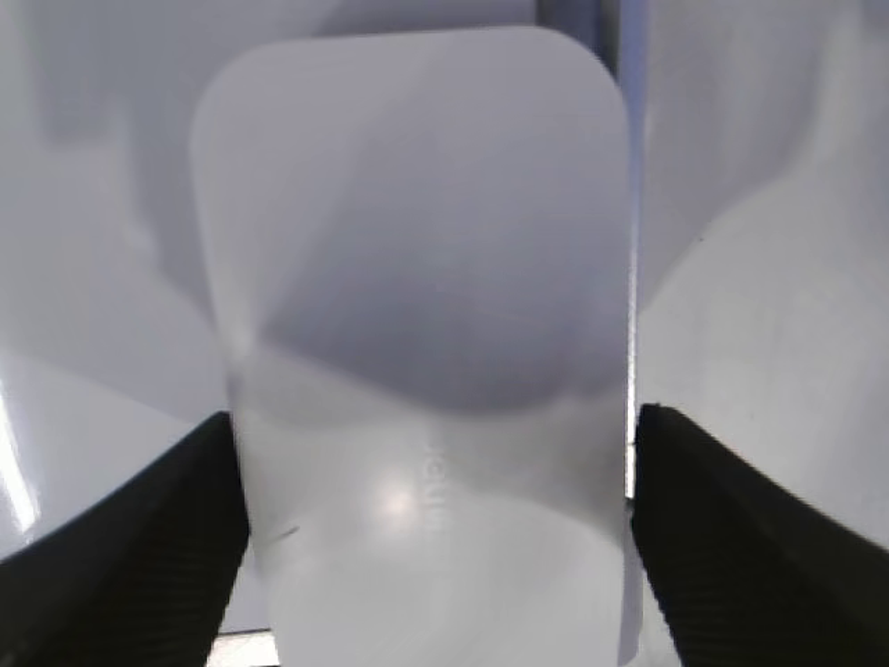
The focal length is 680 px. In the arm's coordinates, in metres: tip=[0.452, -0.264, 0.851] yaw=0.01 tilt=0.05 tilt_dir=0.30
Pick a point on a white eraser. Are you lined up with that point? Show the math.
White eraser: at (418, 320)
Spot straight below the gripper: (441, 451)
Error right in the image ≈ -0.004 m
Error up in the image ≈ 0.029 m
Image right, in the arm's axes = (cos(yaw), sin(yaw)) = (cos(0.01), sin(0.01)) = (1.000, 0.010)
Image up, in the arm's axes = (-sin(yaw), cos(yaw)) = (-0.010, 1.000)
Move = error right × image right + error up × image up = -0.004 × (1.000, 0.010) + 0.029 × (-0.010, 1.000) = (-0.004, 0.029) m
New position = tip + move = (0.452, -0.264) + (-0.004, 0.029) = (0.448, -0.235) m
Length of the move = √((-0.004)² + 0.029²) = 0.029 m
Lined up (within 0.02 m)? 0.029 ≥ 0.02, so no
